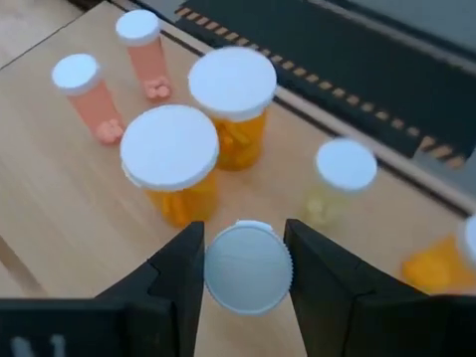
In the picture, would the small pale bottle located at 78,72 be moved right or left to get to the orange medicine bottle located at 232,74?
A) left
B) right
B
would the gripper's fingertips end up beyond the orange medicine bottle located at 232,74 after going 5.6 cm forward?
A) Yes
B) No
B
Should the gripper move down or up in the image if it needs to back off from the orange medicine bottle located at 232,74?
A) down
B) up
A
